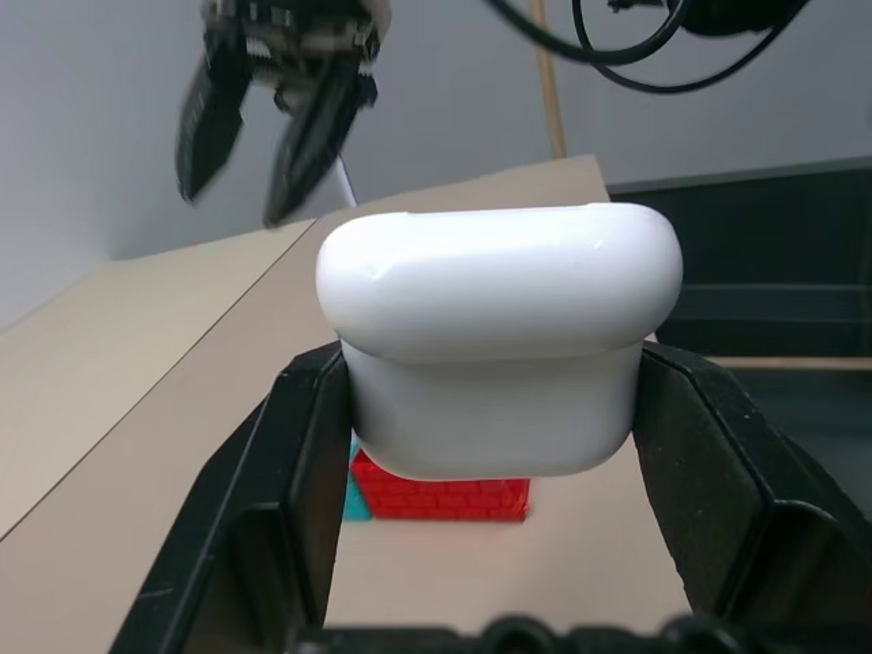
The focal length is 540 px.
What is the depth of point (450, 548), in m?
0.214
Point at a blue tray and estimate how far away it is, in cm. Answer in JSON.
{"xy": [359, 499], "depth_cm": 23.9}
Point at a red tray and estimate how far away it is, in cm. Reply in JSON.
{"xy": [444, 493], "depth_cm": 22.5}
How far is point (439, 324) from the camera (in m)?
0.073
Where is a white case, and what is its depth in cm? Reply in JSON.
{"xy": [499, 348], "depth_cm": 7.5}
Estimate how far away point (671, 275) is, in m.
0.072
